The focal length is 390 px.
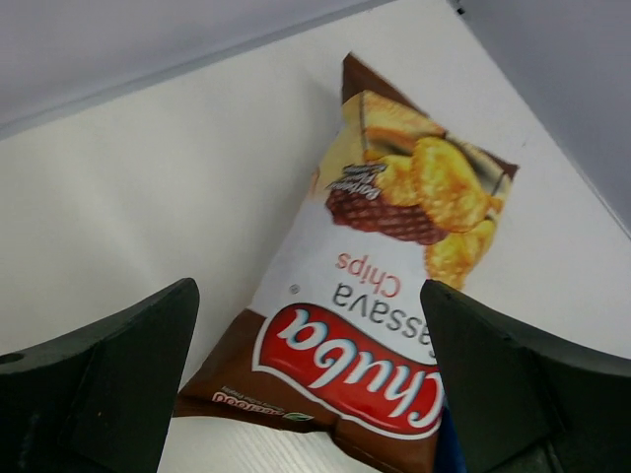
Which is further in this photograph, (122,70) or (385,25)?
(385,25)

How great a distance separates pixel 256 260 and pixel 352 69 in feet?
0.542

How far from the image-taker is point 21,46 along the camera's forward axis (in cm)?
23.2

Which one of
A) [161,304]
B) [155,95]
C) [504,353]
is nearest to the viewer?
[504,353]

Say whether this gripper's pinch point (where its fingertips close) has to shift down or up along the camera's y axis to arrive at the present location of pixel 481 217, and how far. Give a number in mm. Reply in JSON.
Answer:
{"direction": "up", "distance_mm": 35}

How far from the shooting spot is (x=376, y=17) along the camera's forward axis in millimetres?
417

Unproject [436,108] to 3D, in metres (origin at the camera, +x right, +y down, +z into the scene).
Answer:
(0.126, -0.139, 0.404)

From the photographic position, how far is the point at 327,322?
0.230 meters

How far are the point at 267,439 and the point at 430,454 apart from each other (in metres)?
0.109

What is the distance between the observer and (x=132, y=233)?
27.1cm

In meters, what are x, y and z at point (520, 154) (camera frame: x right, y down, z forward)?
(0.226, -0.096, 0.425)

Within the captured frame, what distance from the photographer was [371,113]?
0.878 feet

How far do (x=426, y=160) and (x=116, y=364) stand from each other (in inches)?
8.79

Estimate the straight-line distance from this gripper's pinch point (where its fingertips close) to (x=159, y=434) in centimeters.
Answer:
6.9

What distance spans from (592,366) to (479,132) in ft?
1.300

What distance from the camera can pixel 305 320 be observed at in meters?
0.229

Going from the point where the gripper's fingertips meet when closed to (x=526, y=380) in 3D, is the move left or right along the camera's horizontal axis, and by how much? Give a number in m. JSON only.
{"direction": "right", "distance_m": 0.045}

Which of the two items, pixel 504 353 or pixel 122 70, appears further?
pixel 122 70

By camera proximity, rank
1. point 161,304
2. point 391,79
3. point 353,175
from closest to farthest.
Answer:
point 161,304 < point 353,175 < point 391,79

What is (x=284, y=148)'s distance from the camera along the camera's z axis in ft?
1.084

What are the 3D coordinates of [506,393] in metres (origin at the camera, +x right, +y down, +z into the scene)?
(0.042, 0.034, 0.085)

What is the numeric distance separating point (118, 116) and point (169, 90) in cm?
4.6

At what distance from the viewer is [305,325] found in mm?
228

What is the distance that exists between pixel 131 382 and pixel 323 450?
8.40 inches

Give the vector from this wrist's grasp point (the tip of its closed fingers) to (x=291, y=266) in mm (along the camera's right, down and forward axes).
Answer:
(-14, -3, 91)

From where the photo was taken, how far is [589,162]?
1.542 feet
